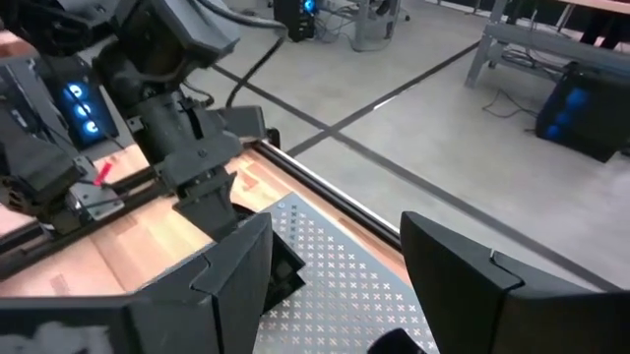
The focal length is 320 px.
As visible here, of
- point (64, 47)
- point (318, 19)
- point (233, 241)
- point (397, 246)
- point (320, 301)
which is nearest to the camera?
point (233, 241)

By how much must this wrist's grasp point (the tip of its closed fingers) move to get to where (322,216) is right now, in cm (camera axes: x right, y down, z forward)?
(0.1, 3.5, 28.6)

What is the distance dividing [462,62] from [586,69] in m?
1.337

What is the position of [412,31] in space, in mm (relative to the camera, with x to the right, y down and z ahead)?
(1215, -1723, 3874)

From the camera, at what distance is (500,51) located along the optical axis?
269.8cm

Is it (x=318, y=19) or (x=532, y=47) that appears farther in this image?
(x=318, y=19)

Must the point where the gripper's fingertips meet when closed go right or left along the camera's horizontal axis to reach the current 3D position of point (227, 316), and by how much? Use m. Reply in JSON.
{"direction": "left", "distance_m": 0.027}

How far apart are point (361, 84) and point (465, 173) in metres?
1.253

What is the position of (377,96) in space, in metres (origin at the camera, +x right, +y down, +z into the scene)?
(0.536, -0.639, 2.666)

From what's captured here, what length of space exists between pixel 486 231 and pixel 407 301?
158.3 cm

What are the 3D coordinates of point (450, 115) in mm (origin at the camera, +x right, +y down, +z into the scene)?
(1076, -455, 2500)

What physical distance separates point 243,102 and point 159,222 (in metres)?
2.070

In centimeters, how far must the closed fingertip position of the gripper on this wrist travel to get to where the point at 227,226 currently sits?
20.1

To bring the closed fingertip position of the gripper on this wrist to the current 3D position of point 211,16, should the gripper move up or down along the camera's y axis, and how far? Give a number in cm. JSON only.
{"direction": "up", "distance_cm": 13.2}

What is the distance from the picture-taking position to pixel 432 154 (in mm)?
2125

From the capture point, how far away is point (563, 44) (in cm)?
226.3

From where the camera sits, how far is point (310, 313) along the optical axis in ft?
1.008

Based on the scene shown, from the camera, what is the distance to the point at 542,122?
2.269 metres

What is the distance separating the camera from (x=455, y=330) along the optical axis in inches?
2.98

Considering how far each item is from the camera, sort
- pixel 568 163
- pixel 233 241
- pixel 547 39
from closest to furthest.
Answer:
pixel 233 241, pixel 568 163, pixel 547 39

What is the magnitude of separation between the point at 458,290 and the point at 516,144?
260.7cm

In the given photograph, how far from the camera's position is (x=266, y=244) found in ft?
0.303

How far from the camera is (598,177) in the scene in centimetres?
202.2

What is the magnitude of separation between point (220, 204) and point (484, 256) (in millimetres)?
244

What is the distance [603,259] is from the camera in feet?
5.154

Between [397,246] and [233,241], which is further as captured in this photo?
[397,246]

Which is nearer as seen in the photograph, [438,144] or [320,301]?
[320,301]
